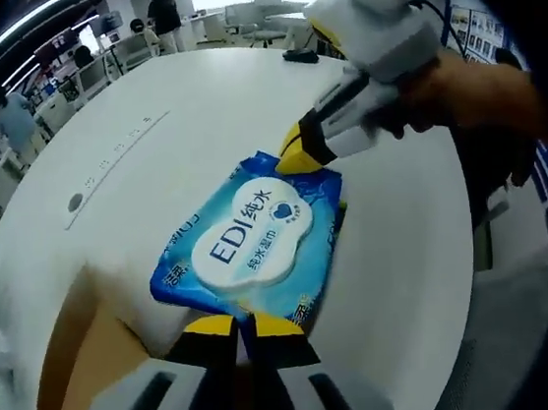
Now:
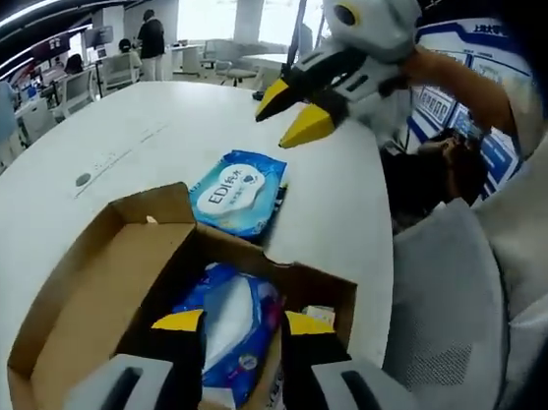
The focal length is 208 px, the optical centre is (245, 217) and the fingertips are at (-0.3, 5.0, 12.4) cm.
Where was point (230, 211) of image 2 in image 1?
[250, 284]
